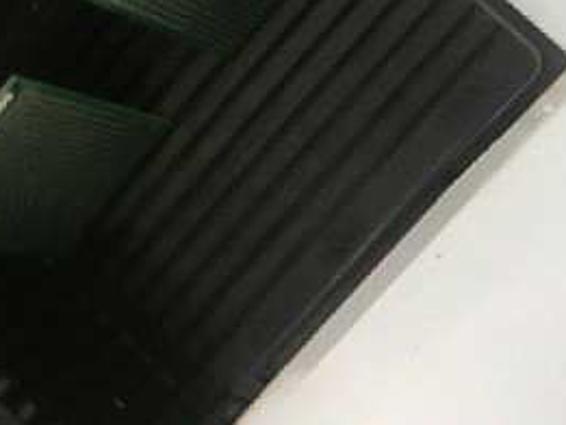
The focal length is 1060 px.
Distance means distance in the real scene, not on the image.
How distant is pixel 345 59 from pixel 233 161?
0.048 meters

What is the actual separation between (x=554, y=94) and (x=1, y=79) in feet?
0.591

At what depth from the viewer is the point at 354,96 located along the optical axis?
1.062 ft

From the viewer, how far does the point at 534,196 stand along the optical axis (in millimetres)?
345

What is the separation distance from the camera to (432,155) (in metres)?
0.319

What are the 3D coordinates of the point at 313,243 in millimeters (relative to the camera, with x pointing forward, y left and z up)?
(331, -9, -10)

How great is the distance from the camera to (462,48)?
0.313m

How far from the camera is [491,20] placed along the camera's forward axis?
31.1cm

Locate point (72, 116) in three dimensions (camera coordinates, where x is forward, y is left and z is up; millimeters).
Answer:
(297, 59, 27)

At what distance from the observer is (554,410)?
0.350 m

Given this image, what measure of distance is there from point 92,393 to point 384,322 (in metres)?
0.103

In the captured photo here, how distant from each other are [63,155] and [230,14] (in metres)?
0.064

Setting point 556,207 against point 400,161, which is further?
point 556,207

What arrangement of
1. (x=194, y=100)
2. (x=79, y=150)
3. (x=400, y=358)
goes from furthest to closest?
(x=400, y=358) → (x=194, y=100) → (x=79, y=150)

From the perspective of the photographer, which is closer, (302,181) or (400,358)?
(302,181)

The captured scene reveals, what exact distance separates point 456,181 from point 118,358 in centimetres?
12.2

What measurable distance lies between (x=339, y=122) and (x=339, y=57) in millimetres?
20

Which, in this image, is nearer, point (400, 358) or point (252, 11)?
point (252, 11)

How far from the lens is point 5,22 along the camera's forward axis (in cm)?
34.4

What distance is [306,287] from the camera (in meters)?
0.334

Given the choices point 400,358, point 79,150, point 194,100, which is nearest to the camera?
point 79,150

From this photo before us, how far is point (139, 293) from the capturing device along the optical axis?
346 mm

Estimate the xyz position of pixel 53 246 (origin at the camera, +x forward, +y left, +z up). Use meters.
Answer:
(0.341, 0.074, -0.011)
